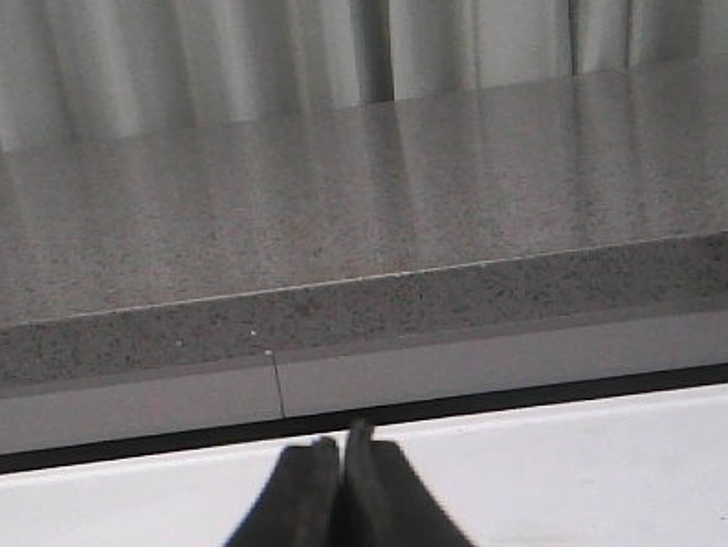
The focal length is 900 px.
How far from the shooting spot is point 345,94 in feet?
3.66

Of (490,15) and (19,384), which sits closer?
(19,384)

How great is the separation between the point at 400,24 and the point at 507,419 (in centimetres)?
67.1

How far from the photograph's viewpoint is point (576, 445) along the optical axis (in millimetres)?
498

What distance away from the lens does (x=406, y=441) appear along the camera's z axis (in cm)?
52.4

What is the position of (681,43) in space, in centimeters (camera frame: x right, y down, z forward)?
(39.3, -28.5, 114.1)

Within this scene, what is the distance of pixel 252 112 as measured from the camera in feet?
3.67

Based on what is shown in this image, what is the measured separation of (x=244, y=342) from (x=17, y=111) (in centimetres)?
71.8

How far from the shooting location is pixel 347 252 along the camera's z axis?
1.843 feet

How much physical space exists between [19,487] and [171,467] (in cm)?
9.2

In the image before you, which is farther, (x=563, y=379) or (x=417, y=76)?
(x=417, y=76)

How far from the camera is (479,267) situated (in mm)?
509

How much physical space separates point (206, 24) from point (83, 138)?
0.21m

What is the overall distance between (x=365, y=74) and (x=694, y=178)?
1.902 feet

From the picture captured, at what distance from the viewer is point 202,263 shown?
58.2cm

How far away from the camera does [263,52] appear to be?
1102mm

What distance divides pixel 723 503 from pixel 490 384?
151mm

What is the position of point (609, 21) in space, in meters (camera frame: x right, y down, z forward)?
(0.290, -0.298, 1.085)

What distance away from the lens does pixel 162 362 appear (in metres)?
0.53

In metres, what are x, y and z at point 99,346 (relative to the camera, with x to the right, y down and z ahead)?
(-0.155, 0.042, 0.522)

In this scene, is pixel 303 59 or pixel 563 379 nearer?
pixel 563 379
